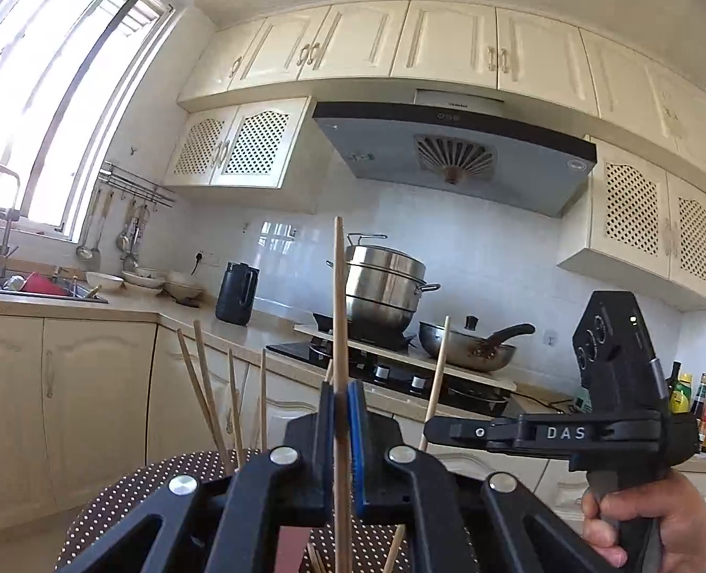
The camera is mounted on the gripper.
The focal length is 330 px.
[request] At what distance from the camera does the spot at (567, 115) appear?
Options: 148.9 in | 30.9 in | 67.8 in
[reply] 30.9 in
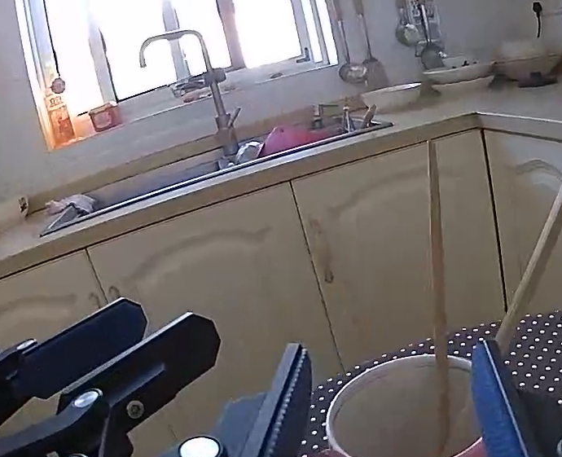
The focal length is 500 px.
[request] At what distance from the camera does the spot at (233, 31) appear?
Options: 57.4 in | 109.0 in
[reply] 57.4 in
